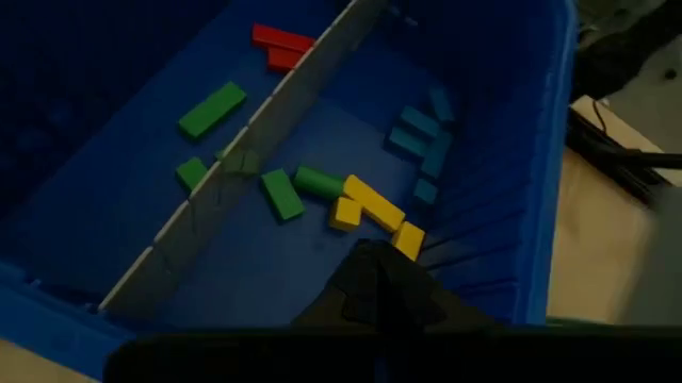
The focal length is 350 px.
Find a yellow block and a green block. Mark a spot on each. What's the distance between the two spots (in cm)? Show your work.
Yellow block: pixel (379, 209), depth ≈ 43.7 cm
Green block: pixel (197, 121), depth ≈ 40.4 cm
Gap across the image ≈ 24.1 cm
Depth gap = 43.7 - 40.4 = 3.3 cm
Distance = √(gap across the image² + depth gap²) = √(24.1² + 3.3²) = 24.3 cm
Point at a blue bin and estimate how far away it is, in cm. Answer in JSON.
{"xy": [486, 48], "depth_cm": 47.2}
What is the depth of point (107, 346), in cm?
15.1
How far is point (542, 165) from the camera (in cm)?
30.1
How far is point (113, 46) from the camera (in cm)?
33.1
